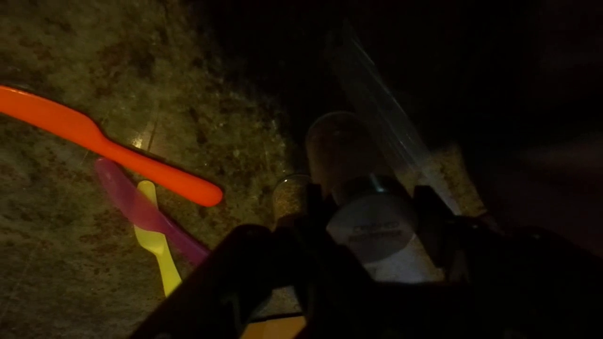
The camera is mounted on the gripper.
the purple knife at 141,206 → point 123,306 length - 15.0 cm
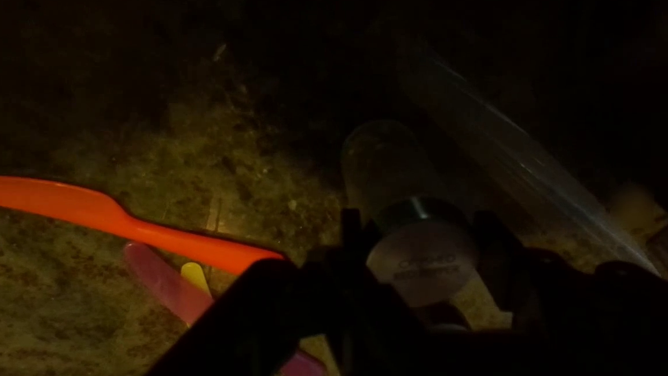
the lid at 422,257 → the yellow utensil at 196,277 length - 16.4 cm
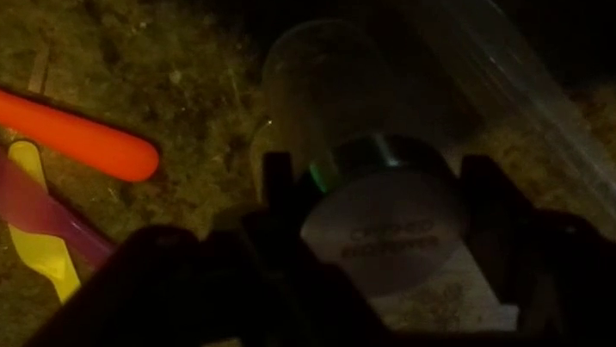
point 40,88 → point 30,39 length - 2.3 cm
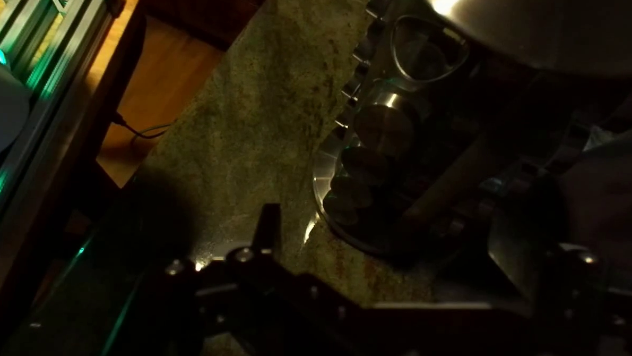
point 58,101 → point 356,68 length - 37.8 cm
